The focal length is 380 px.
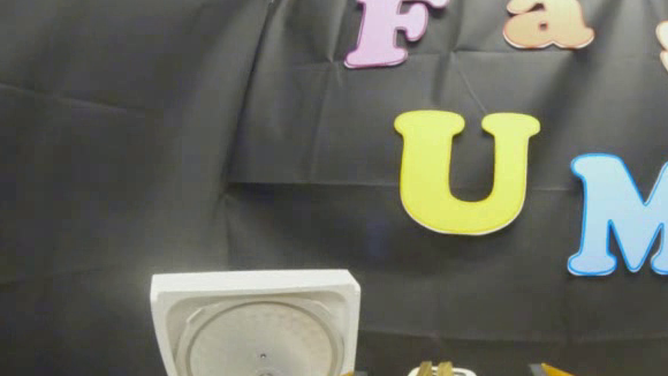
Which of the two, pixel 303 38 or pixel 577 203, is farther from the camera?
pixel 303 38

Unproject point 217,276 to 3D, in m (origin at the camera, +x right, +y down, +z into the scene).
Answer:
(-0.139, 0.109, 0.399)

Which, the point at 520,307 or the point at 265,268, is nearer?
the point at 520,307

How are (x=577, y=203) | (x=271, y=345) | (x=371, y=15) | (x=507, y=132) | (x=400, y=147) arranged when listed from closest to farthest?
1. (x=271, y=345)
2. (x=577, y=203)
3. (x=507, y=132)
4. (x=400, y=147)
5. (x=371, y=15)

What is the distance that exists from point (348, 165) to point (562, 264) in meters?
0.612

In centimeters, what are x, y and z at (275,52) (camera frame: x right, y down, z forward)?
(-22.0, -50.8, 115.8)

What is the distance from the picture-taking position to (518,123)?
2.631 feet

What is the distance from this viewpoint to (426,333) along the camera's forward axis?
82.5 cm

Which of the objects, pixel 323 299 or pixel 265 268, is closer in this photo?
pixel 323 299

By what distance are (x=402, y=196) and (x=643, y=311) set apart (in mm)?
690

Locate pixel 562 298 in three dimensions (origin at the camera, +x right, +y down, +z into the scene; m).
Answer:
(0.516, 0.292, 0.691)

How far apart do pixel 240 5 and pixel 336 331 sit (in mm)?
1177

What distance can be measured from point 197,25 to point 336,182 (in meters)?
0.698

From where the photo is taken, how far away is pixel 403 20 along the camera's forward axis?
1.000 metres

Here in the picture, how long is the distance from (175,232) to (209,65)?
55.1 cm

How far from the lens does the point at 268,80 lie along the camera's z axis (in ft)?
3.735

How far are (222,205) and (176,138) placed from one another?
272mm

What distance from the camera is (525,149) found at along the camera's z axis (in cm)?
78.5

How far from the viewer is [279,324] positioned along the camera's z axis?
0.423 m

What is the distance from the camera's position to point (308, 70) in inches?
42.91

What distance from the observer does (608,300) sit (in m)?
0.634

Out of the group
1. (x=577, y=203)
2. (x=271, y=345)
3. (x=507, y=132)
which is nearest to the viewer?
(x=271, y=345)

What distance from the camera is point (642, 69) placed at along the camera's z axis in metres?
0.663
